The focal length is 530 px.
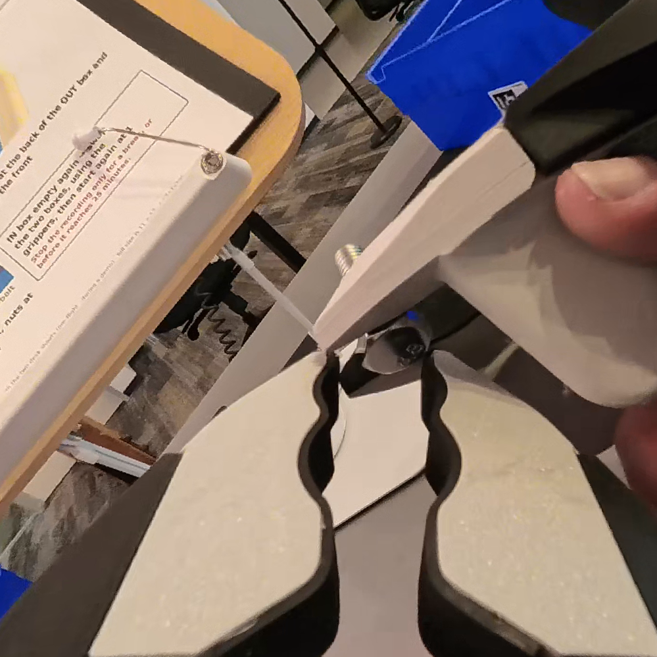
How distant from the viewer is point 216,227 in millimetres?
296

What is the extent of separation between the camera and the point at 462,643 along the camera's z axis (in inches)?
2.48

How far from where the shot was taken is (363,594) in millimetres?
264

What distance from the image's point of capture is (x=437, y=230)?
0.104m

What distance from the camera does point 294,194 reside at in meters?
4.137

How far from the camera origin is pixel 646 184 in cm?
8.8

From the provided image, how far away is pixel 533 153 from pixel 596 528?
6.7cm

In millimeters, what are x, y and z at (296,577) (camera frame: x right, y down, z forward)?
(-4, 34, 68)

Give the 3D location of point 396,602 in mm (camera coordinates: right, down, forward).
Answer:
(35, 137, 245)

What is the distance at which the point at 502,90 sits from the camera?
1.418 feet

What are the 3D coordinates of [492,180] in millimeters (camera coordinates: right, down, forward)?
(32, -27, 101)

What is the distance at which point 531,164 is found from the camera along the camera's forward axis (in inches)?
3.89

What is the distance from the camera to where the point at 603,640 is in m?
0.056
